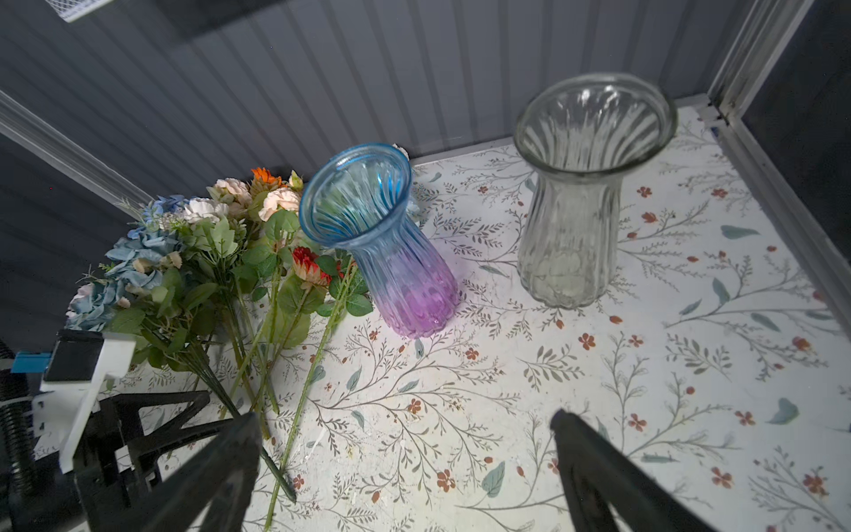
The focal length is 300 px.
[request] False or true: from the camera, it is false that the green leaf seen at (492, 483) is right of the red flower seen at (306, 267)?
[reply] False
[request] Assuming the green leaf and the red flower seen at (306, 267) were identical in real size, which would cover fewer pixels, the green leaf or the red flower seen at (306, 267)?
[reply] The red flower
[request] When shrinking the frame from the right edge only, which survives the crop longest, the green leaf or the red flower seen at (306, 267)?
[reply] The red flower
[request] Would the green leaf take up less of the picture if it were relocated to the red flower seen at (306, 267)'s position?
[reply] Yes
